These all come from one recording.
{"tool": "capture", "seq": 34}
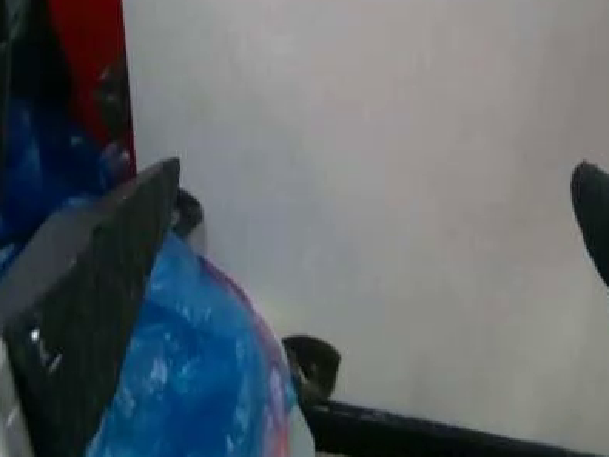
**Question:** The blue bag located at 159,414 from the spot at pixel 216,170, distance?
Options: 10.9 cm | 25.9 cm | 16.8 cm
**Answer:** 16.8 cm

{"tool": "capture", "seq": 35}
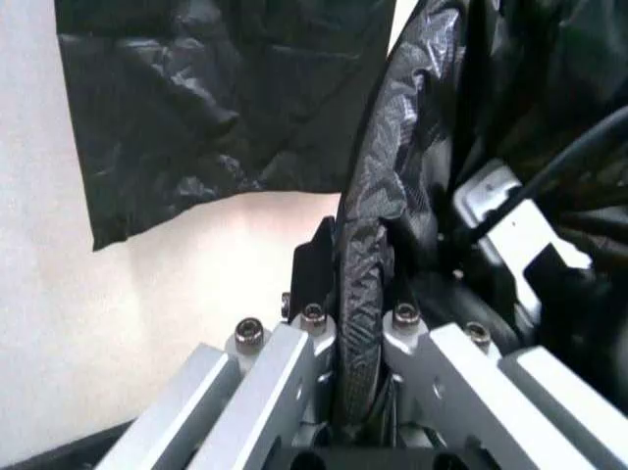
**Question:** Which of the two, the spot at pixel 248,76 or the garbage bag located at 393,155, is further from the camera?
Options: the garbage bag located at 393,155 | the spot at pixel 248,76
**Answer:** the spot at pixel 248,76

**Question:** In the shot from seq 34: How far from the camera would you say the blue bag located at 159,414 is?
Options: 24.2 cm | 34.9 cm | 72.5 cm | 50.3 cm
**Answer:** 34.9 cm

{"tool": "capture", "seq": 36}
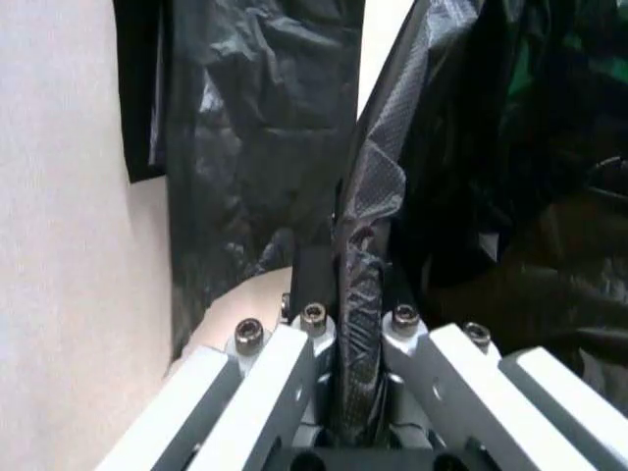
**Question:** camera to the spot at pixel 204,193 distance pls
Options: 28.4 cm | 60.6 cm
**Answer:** 28.4 cm

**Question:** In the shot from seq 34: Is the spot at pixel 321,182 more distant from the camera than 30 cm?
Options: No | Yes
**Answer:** Yes

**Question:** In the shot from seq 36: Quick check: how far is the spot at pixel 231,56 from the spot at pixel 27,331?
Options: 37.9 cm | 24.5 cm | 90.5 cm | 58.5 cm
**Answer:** 24.5 cm

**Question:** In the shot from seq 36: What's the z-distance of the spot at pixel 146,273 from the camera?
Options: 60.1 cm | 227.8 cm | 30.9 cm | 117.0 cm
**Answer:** 30.9 cm

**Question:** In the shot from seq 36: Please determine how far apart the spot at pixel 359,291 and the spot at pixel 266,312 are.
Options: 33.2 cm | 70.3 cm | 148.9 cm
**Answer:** 33.2 cm

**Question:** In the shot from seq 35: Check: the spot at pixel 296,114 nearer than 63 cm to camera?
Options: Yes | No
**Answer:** Yes

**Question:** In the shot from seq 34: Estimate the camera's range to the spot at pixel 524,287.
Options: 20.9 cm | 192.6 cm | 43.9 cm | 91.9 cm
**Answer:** 43.9 cm

